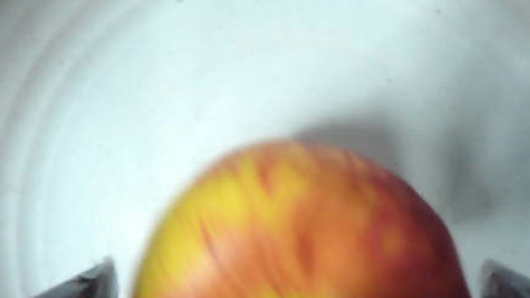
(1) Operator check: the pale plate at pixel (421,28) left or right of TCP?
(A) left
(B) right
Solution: B
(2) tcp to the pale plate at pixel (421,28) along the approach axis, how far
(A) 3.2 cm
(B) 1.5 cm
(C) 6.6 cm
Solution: A
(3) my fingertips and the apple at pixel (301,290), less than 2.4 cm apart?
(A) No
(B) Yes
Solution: A
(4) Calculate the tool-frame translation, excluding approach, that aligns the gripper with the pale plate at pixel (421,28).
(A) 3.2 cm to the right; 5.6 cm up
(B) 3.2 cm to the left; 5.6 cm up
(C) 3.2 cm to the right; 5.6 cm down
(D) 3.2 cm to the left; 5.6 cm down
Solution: A
